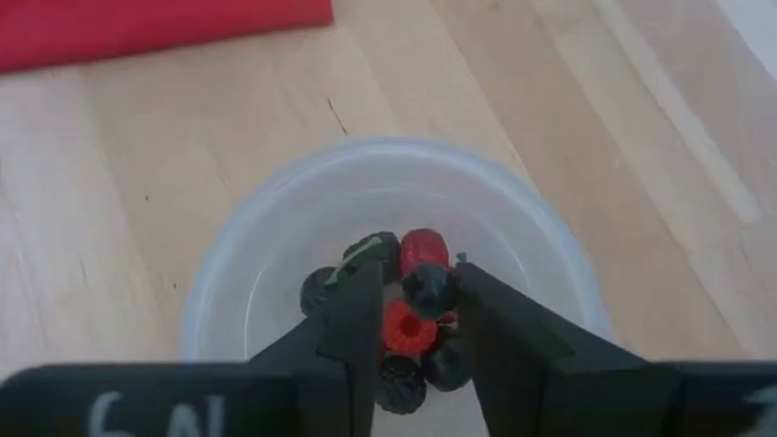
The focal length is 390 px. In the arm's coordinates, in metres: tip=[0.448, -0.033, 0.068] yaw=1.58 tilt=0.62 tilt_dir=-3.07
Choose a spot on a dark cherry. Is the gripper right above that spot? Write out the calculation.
Dark cherry: pixel (427, 289)
Going straight down, the gripper lands at: (427, 287)
Gap right in the picture ≈ 0.000 m
Gap up in the picture ≈ -0.002 m
Picture right, in the arm's axes = (cos(yaw), sin(yaw)) = (cos(1.58), sin(1.58)) = (-0.009, 1.000)
Picture up, in the arm's axes = (-sin(yaw), cos(yaw)) = (-1.000, -0.009)
Move = gap right · picture right + gap up · picture up = 0.000 · (-0.009, 1.000) + (-0.002) · (-1.000, -0.009) = (0.002, 0.000) m
Target = tip + move = (0.448, -0.033) + (0.002, 0.000) = (0.450, -0.033) m
Length of the move = √(0.002² + 0.000²) = 0.002 m
Lined up (within 0.02 m)? 0.002 < 0.02, so yes
